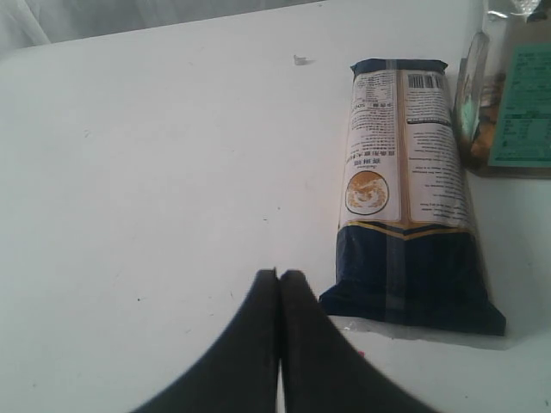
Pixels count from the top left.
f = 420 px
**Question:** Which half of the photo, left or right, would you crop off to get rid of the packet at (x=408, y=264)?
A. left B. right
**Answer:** B. right

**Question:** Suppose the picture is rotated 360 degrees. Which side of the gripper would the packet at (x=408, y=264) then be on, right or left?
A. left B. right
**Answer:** B. right

